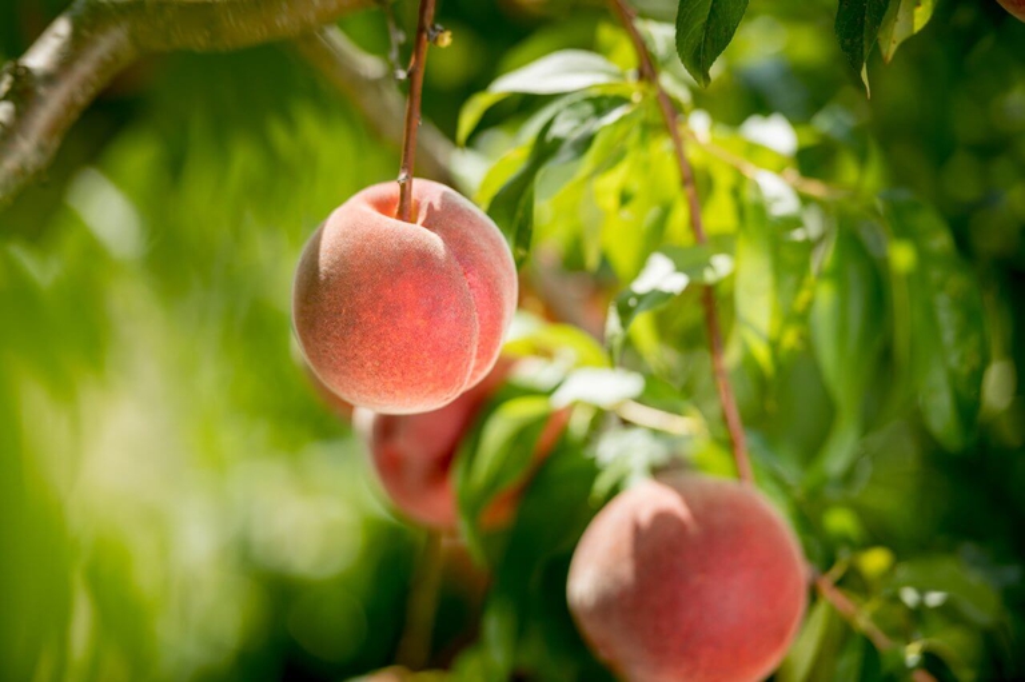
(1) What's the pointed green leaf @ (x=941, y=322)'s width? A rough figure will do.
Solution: 3 cm
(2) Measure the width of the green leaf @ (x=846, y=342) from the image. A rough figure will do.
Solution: 3 cm
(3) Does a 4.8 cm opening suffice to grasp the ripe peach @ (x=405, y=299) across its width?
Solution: no
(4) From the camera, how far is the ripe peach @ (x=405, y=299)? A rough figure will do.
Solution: 43 cm
